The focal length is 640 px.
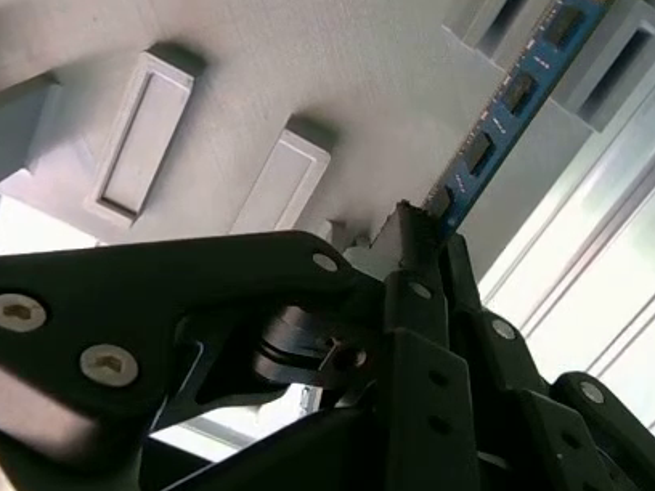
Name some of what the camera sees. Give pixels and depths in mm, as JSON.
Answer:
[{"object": "grey tray", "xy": [145, 137], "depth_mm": 209}]

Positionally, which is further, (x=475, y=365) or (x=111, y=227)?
(x=111, y=227)

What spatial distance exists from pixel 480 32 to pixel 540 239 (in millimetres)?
86

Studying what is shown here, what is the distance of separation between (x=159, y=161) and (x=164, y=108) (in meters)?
0.018

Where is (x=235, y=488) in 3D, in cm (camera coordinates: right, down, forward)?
(-1.0, 2.7, 7.0)

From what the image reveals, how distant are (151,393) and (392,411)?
0.100ft

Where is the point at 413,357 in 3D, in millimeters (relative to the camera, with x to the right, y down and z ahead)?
(13, 17, 95)

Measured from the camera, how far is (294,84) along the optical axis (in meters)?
0.208

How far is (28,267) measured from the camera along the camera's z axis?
0.086 metres

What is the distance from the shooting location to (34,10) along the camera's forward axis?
20.4 centimetres

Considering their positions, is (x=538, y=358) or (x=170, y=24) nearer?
(x=170, y=24)

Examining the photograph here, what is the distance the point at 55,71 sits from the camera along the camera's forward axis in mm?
212

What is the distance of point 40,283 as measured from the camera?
0.085 metres

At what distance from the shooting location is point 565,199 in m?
0.227

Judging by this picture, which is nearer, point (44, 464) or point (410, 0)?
point (44, 464)

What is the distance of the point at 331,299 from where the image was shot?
0.112m

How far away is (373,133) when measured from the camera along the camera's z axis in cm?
21.4

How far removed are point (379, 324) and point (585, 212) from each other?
5.74 inches
